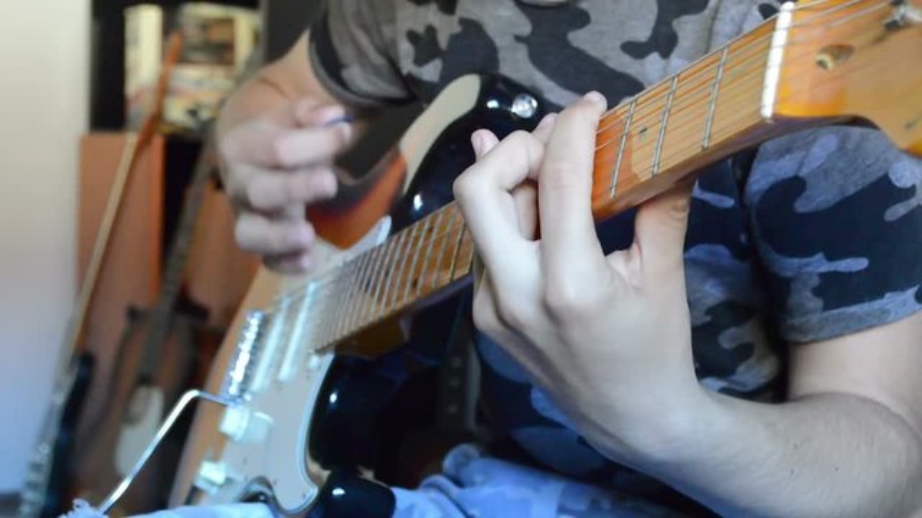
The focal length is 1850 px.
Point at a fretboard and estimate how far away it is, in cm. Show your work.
Pixel: (618, 186)
Endpoints: (311, 324), (770, 74)
Size in the image = sqrt((770 - 311)**2 + (324 - 74)**2) = 523 px
Real size ~ 33.0 cm
Depth = focal length * real size / size in the image = 1850 * 33.0 / 523 = 116.7 cm
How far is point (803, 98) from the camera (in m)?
1.049
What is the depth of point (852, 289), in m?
1.310
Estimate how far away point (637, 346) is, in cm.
115.8
